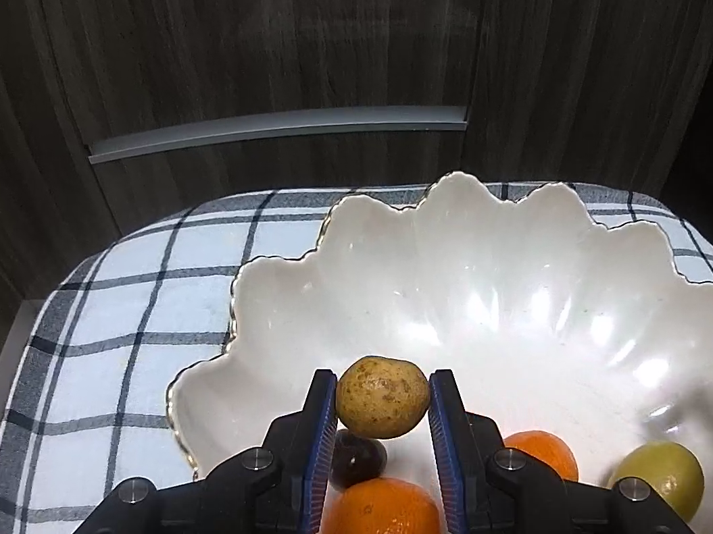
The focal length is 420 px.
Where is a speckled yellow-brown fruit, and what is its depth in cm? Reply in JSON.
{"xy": [383, 395], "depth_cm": 10.7}
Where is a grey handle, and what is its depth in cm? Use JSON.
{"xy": [279, 130], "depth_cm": 54.1}
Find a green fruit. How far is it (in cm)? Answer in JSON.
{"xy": [661, 476], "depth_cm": 12.8}
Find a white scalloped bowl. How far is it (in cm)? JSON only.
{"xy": [522, 249], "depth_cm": 23.1}
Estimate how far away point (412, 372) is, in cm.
11.5
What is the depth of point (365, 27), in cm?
45.3
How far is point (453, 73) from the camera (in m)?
0.511
